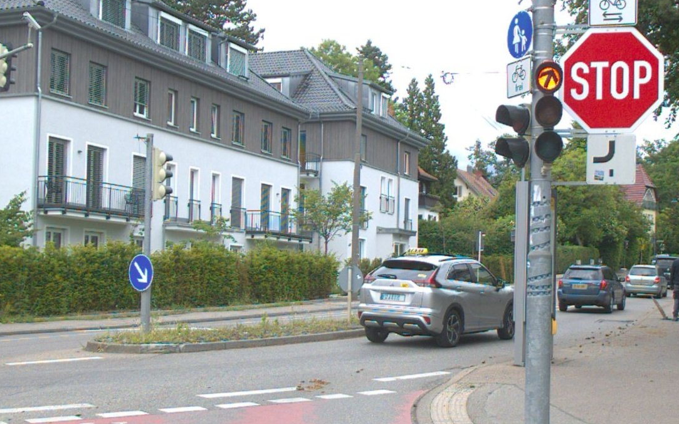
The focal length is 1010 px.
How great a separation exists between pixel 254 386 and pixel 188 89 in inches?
1309

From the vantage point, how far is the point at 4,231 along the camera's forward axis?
3286cm

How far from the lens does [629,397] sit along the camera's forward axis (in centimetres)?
1163

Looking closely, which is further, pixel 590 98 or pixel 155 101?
pixel 155 101

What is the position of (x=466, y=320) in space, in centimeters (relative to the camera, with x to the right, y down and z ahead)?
(239, 195, 1900)

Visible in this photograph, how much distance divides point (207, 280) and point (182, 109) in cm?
1248

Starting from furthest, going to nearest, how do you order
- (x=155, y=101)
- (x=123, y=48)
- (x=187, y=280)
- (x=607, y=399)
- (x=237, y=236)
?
(x=237, y=236)
(x=155, y=101)
(x=123, y=48)
(x=187, y=280)
(x=607, y=399)

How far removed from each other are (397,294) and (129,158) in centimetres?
2436

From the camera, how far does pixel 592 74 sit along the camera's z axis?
351 inches

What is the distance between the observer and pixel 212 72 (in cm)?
4664

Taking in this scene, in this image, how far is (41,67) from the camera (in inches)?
1417

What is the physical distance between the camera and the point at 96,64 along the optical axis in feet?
128

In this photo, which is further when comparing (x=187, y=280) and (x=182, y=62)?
(x=182, y=62)

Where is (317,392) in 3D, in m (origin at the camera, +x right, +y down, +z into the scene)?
(-0.26, 2.07, 12.08)

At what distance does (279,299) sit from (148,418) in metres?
27.2

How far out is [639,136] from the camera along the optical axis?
9091 mm

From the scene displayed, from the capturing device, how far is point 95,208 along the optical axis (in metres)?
38.9

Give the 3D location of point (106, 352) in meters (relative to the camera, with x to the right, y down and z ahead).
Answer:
(-3.82, 2.21, 16.65)

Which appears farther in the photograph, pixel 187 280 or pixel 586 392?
pixel 187 280

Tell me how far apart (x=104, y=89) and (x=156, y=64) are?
3.06 meters

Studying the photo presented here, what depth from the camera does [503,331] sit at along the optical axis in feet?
67.7

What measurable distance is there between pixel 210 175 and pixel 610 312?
67.0 feet

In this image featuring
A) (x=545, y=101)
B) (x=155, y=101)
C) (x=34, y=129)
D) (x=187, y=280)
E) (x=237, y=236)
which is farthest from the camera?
(x=237, y=236)
